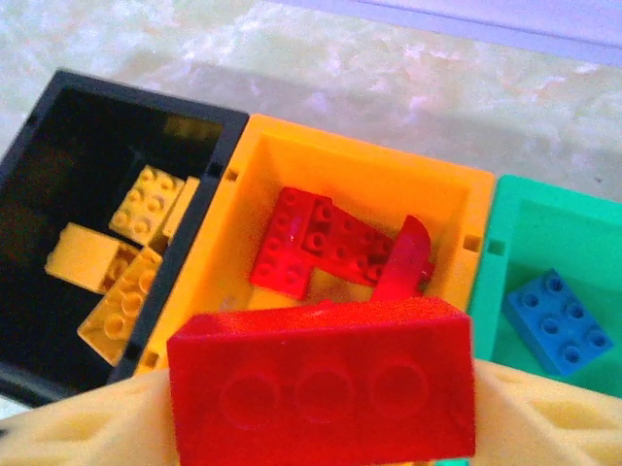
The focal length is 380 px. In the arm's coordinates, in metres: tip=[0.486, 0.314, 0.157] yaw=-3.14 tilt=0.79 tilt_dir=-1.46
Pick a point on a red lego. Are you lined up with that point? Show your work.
Red lego: at (320, 383)
Spot straight below the gripper: (320, 381)
Error right in the image ≈ 0.003 m
Error up in the image ≈ 0.001 m
Image right, in the arm's axes = (cos(yaw), sin(yaw)) = (cos(-3.14), sin(-3.14)) = (-1.000, -0.002)
Image up, in the arm's axes = (-sin(yaw), cos(yaw)) = (0.002, -1.000)
Move = error right × image right + error up × image up = 0.003 × (-1.000, -0.002) + 0.001 × (0.002, -1.000) = (-0.003, -0.001) m
Goal = tip + move = (0.486, 0.314) + (-0.003, -0.001) = (0.483, 0.313) m
Distance to move = √((-0.003)² + (-0.001)²) = 0.003 m
Lined up (within 0.02 m)? 0.003 < 0.02, so yes
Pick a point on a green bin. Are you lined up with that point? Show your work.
Green bin: at (544, 218)
Spot straight below the gripper: (320, 381)
Error right in the image ≈ 0.096 m
Error up in the image ≈ 0.066 m
Image right, in the arm's axes = (cos(yaw), sin(yaw)) = (cos(-3.14), sin(-3.14)) = (-1.000, -0.002)
Image up, in the arm's axes = (-sin(yaw), cos(yaw)) = (0.002, -1.000)
Move = error right × image right + error up × image up = 0.096 × (-1.000, -0.002) + 0.066 × (0.002, -1.000) = (-0.096, -0.066) m
Goal = tip + move = (0.486, 0.314) + (-0.096, -0.066) = (0.390, 0.248) m
Distance to move = √((-0.096)² + (-0.066)²) = 0.116 m
Lined up (within 0.02 m)? 0.116 ≥ 0.02, so no
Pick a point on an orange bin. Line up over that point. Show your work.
Orange bin: at (368, 175)
Spot straight below the gripper: (320, 381)
Error right in the image ≈ 0.018 m
Error up in the image ≈ 0.093 m
Image right, in the arm's axes = (cos(yaw), sin(yaw)) = (cos(-3.14), sin(-3.14)) = (-1.000, -0.002)
Image up, in the arm's axes = (-sin(yaw), cos(yaw)) = (0.002, -1.000)
Move = error right × image right + error up × image up = 0.018 × (-1.000, -0.002) + 0.093 × (0.002, -1.000) = (-0.018, -0.093) m
Goal = tip + move = (0.486, 0.314) + (-0.018, -0.093) = (0.468, 0.221) m
Distance to move = √((-0.018)² + (-0.093)²) = 0.095 m
Lined up before the move (within 0.02 m)? 0.095 ≥ 0.02, so no
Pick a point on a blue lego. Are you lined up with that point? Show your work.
Blue lego: at (557, 321)
Spot straight below the gripper: (320, 381)
Error right in the image ≈ 0.112 m
Error up in the image ≈ 0.025 m
Image right, in the arm's axes = (cos(yaw), sin(yaw)) = (cos(-3.14), sin(-3.14)) = (-1.000, -0.002)
Image up, in the arm's axes = (-sin(yaw), cos(yaw)) = (0.002, -1.000)
Move = error right × image right + error up × image up = 0.112 × (-1.000, -0.002) + 0.025 × (0.002, -1.000) = (-0.112, -0.025) m
Goal = tip + move = (0.486, 0.314) + (-0.112, -0.025) = (0.374, 0.289) m
Distance to move = √((-0.112)² + (-0.025)²) = 0.115 m
Lined up (within 0.02 m)? 0.115 ≥ 0.02, so no
